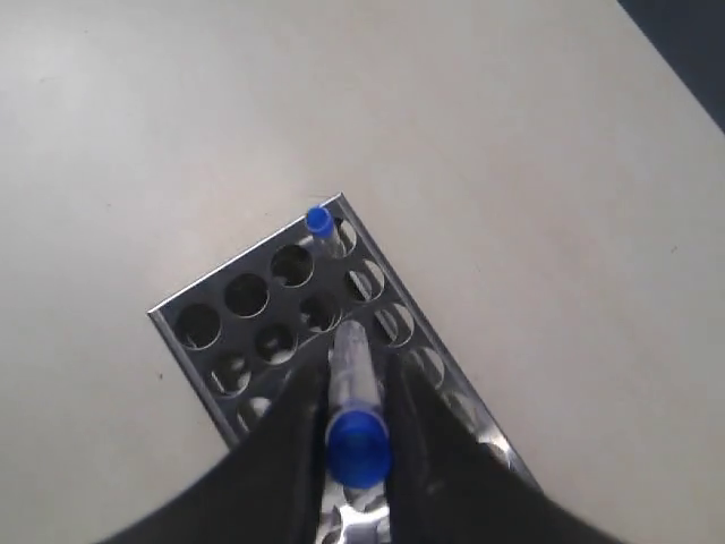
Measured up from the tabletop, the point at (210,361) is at three inches.
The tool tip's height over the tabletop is nine inches.
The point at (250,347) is three inches above the tabletop.
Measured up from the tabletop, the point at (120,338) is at zero inches.
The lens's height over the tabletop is fourteen inches.
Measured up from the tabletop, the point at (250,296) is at three inches.
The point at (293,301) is three inches above the tabletop.
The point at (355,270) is three inches above the tabletop.
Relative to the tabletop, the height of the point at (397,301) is three inches.
